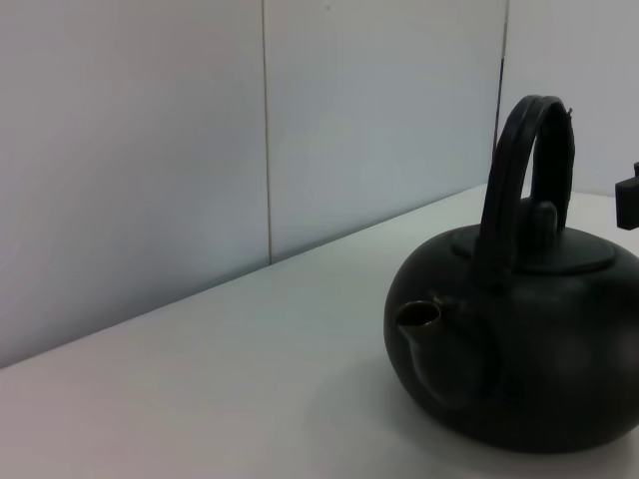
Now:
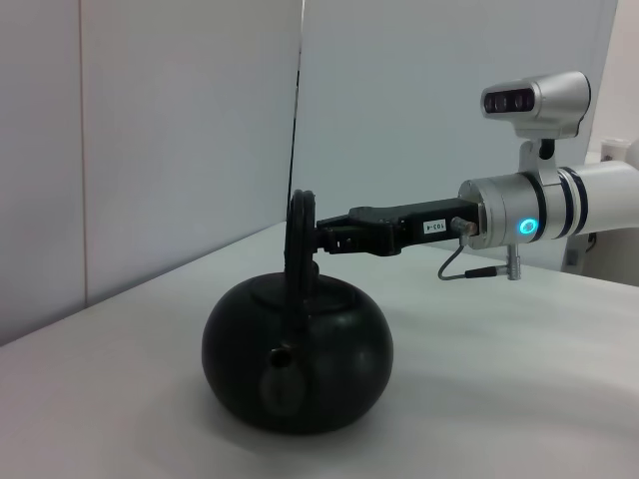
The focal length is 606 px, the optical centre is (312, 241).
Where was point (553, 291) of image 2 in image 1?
out of view
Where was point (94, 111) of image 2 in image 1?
[277, 42]
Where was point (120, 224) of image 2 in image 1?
[305, 174]
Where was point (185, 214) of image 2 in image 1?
[375, 167]
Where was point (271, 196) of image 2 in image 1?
[473, 151]
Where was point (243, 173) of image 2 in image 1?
[441, 122]
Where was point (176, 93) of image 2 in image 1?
[367, 24]
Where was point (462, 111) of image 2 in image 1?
out of view
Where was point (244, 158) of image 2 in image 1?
[443, 104]
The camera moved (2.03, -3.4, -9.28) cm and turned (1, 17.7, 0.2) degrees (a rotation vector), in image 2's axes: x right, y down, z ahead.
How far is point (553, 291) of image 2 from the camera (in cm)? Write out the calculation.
Match in image 1: out of view, so can't triangulate
Estimated depth ≈ 72.4 cm
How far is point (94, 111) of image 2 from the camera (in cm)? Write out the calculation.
Match in image 1: (277, 42)
Lens distortion: small
With the camera's turn undone = (277, 42) rotated by (-1, -17.7, -0.2) degrees = (79, 41)
Disparity in y = 41 - 111 = -70 px
Pixels from centre = 41 - 241 = -200 px
Depth = (focal length * move down - pixels from centre * move ahead) / disparity = (606 * (-3.4) - (-200) * (-9.28)) / (-70) = (-2060.4 - 1856) / (-70) = -3916.4 / (-70) = 55.9 cm
